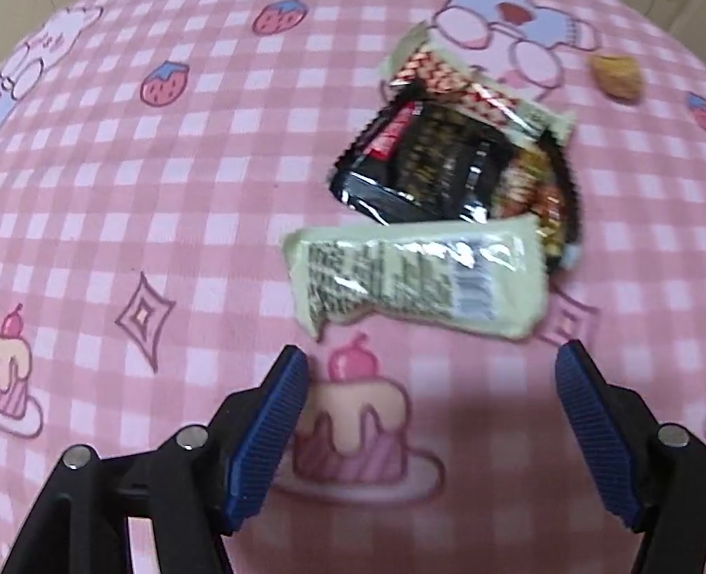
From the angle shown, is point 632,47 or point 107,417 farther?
point 632,47

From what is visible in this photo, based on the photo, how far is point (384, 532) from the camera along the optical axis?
0.114m

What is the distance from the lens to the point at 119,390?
131mm

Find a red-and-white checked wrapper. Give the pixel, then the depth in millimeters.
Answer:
[460, 87], 149 millimeters

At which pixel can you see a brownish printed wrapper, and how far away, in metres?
(541,192), 0.124 metres

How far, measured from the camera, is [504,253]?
12.4 cm

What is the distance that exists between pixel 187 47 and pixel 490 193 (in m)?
0.167

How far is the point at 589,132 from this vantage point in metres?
0.154

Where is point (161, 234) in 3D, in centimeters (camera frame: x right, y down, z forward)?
(-7.2, -1.8, 14.9)

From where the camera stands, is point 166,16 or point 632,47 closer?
point 632,47

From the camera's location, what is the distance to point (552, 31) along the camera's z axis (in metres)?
0.177

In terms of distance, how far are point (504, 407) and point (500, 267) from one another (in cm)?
4.3

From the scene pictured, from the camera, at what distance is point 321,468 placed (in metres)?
0.121

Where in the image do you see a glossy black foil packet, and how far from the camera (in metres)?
(426,164), 0.139 metres

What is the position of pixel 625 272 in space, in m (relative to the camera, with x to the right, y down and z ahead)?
(0.098, -0.003, 0.134)

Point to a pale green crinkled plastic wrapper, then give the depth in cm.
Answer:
(419, 279), 12.6 cm

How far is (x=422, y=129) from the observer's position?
0.461 feet

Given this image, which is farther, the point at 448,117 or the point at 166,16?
the point at 166,16

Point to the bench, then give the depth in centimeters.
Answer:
[97, 164], 16.2 centimeters

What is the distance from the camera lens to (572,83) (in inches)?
6.44

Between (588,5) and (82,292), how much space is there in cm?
29.7

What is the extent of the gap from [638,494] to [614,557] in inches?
3.01
